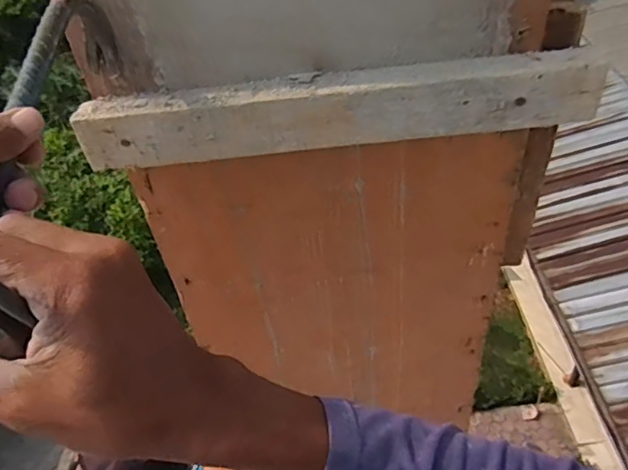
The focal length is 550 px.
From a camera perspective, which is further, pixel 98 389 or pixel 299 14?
pixel 299 14

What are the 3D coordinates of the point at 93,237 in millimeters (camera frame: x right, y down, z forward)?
(-101, 1, 250)

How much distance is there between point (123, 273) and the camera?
24.3 cm

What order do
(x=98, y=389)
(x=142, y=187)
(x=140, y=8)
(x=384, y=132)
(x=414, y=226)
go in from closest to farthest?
(x=98, y=389), (x=140, y=8), (x=384, y=132), (x=142, y=187), (x=414, y=226)

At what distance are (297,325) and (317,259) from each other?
127 millimetres

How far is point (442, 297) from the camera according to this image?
0.694 metres

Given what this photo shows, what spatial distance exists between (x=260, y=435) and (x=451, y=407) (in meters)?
0.699

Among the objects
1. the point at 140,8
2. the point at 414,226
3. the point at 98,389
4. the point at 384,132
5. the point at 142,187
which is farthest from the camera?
the point at 414,226

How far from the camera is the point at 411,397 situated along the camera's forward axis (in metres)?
0.855

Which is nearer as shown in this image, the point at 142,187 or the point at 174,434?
the point at 174,434

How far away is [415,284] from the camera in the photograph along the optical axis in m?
0.675

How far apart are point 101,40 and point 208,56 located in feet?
0.283

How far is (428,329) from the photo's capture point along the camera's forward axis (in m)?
0.736

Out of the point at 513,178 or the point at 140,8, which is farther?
the point at 513,178

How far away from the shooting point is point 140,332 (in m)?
0.238

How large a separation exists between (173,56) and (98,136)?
3.71 inches

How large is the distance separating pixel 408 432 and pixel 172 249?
15.26 inches

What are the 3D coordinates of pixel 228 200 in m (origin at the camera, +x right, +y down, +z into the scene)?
(-0.086, -0.035, 0.554)

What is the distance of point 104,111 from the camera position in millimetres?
469

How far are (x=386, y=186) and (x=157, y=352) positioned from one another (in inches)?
14.87

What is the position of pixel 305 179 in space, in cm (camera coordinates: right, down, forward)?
(-0.8, -5.6, 54.8)

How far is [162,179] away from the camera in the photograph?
0.545 m

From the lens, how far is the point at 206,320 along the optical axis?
2.259 feet
